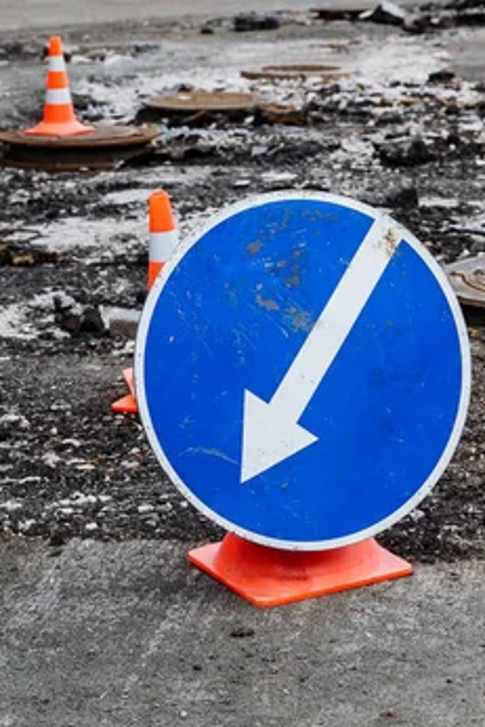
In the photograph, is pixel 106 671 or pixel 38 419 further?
pixel 38 419

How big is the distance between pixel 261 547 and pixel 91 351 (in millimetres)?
2414

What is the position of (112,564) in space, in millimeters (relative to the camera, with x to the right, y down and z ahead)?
(-332, 512, 4696)

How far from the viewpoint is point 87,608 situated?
443 cm

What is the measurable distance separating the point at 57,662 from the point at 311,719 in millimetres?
651

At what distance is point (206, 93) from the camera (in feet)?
43.9

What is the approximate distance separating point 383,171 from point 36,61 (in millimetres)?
7140

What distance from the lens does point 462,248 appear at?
8306mm

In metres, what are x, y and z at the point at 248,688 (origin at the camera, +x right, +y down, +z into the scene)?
(0.01, 0.70, 3.96)

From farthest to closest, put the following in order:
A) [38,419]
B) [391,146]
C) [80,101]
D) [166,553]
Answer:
[80,101]
[391,146]
[38,419]
[166,553]

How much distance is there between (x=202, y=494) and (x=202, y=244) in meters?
0.59

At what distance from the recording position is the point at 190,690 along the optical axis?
396 centimetres

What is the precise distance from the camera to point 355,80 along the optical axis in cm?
1446

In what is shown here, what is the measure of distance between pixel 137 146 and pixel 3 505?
6.46m

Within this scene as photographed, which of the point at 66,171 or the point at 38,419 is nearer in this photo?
the point at 38,419

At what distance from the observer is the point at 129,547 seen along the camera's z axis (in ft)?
15.8

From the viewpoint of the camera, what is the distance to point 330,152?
36.0 ft

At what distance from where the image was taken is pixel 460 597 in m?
4.38

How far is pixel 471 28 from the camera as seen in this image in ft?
60.3

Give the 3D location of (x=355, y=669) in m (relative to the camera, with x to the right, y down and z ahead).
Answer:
(0.25, 0.67, 4.03)

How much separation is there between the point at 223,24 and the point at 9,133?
842 centimetres

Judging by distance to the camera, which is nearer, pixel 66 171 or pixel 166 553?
pixel 166 553

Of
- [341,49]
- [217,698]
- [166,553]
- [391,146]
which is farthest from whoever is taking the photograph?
[341,49]
